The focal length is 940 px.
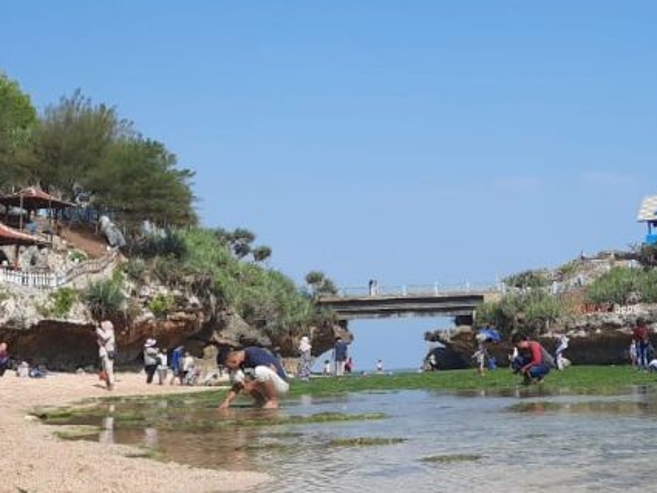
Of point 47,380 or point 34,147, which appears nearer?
point 47,380

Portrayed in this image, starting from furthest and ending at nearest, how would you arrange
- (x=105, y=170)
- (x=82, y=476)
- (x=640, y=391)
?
(x=105, y=170) > (x=640, y=391) > (x=82, y=476)

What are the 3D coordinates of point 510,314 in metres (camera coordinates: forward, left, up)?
(57.01, -11.25, -4.22)

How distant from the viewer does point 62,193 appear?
53772 millimetres

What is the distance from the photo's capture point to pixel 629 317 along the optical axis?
173ft

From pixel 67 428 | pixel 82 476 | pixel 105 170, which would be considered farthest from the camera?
pixel 105 170

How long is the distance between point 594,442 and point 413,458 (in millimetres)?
2794

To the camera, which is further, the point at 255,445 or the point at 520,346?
the point at 520,346

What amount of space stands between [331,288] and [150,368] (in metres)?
34.2

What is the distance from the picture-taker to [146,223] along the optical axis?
2106 inches

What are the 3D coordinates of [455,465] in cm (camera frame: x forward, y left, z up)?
(1125, -154, -266)

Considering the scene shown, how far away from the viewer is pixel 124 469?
1113cm

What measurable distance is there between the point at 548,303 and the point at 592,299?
2.83 meters

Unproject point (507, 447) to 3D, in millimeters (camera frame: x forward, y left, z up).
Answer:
(13046, -2537, -2850)

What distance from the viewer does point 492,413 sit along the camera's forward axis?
19.8m

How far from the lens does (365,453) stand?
42.8 feet

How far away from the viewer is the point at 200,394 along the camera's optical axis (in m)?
31.1

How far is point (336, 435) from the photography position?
52.6 feet

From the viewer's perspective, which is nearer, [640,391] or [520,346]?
[640,391]

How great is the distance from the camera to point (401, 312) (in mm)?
73394

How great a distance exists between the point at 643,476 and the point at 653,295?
153 feet

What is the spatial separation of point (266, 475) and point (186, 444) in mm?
4118

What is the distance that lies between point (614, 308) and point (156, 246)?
85.2 ft
